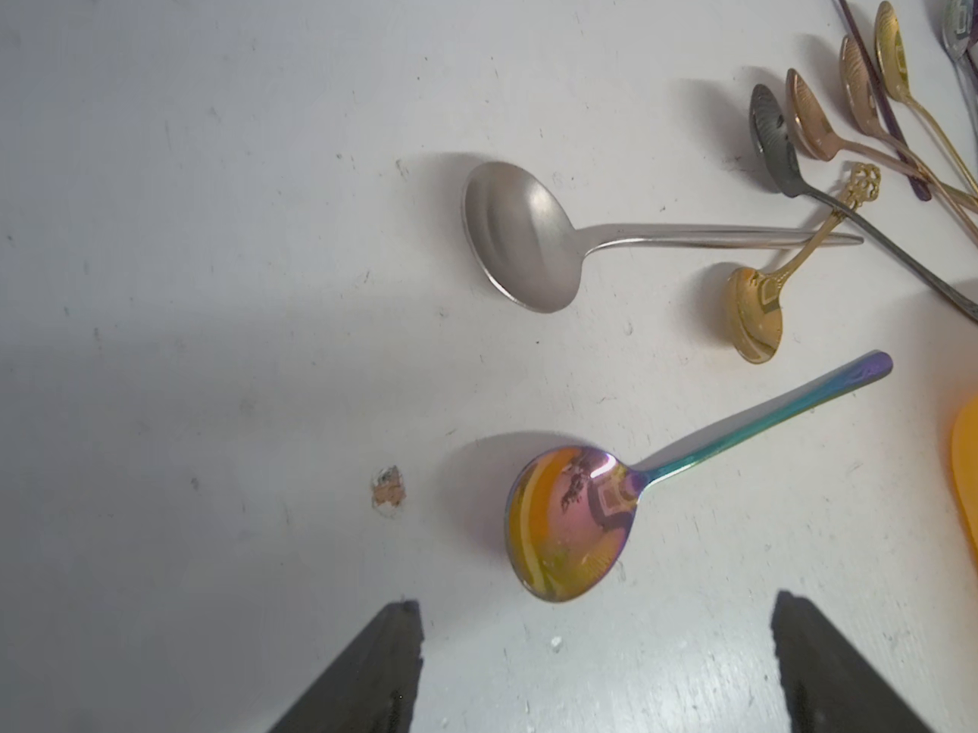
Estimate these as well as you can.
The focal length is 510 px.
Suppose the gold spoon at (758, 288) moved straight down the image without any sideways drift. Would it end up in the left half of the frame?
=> no
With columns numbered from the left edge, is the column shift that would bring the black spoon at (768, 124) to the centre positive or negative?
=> negative
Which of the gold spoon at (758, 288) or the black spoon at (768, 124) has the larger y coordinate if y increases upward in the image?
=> the black spoon
